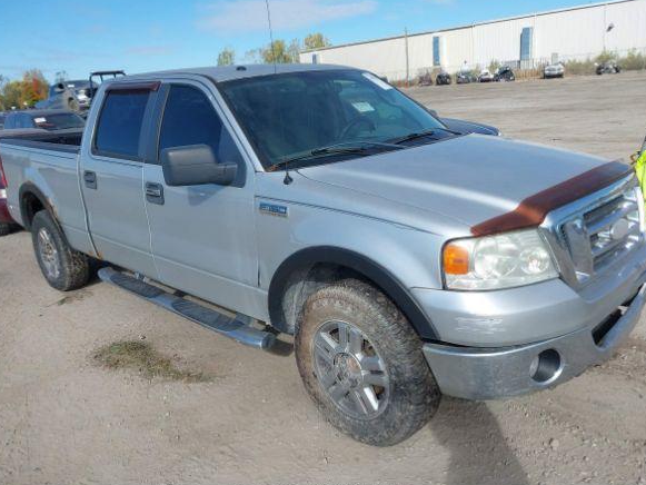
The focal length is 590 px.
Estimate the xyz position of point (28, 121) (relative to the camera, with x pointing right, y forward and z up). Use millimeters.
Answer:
(-6125, 12246, 2509)

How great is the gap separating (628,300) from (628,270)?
22cm

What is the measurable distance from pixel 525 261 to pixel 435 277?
39 cm

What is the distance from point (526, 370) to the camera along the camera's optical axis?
255 centimetres

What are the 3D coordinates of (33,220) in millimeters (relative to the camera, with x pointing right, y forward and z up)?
(-2895, 5916, 218)

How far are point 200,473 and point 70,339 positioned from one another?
2.28m

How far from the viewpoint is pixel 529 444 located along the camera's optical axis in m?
3.03

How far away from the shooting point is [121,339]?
4.71m

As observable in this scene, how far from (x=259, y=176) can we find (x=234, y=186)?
0.21 meters

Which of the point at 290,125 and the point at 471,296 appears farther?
the point at 290,125

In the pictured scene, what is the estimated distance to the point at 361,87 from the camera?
4.27 meters

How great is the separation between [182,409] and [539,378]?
213cm

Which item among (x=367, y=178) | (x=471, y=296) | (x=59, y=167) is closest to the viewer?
(x=471, y=296)

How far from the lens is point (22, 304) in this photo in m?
5.70

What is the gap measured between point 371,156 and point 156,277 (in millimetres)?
1960

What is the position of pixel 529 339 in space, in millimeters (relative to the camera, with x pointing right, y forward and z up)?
(874, 2498, -411)

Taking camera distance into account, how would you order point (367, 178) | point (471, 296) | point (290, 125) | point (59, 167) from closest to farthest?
point (471, 296) < point (367, 178) < point (290, 125) < point (59, 167)

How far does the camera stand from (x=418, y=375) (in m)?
2.75

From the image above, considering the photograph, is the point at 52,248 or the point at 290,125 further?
the point at 52,248

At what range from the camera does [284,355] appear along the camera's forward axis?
4205 mm

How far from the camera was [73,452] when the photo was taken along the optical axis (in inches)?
130

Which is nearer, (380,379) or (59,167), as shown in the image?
(380,379)

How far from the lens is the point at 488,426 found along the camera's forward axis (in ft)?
10.5
